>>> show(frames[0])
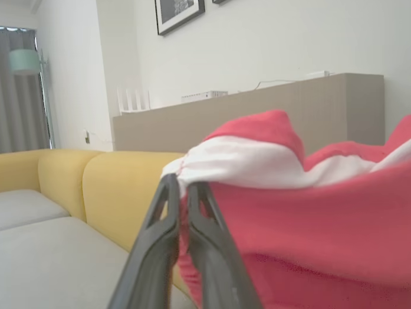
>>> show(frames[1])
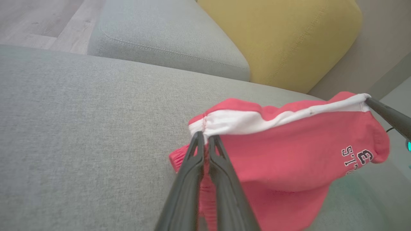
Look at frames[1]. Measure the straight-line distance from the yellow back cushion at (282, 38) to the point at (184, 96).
Around 517 millimetres

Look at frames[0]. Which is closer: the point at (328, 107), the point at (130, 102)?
The point at (328, 107)

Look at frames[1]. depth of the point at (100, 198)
Around 131 millimetres

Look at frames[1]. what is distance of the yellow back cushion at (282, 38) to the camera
Around 570 millimetres

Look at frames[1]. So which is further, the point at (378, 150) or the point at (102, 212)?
The point at (378, 150)

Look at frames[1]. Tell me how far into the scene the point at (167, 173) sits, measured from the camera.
Around 165 millimetres

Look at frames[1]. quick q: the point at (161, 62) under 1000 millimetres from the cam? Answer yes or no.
Yes

